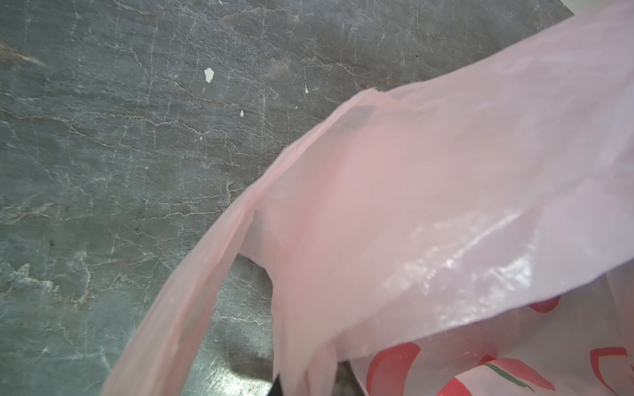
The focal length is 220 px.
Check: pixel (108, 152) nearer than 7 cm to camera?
No

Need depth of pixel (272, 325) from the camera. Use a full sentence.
The scene depth at pixel (272, 325) is 14.5 cm.

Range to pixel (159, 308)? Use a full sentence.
The z-distance from the camera to pixel (159, 308) is 12.5 cm.

